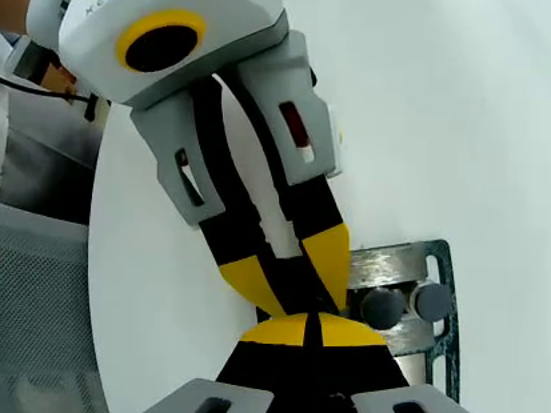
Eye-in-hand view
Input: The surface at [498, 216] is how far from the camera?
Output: 169 millimeters
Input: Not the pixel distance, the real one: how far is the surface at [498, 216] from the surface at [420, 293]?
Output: 119 millimeters
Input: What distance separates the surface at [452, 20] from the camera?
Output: 217 millimeters
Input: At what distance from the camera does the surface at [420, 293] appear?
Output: 119 millimeters
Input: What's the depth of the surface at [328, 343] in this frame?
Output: 88 millimeters
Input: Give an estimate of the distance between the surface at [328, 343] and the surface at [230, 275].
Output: 60 millimeters
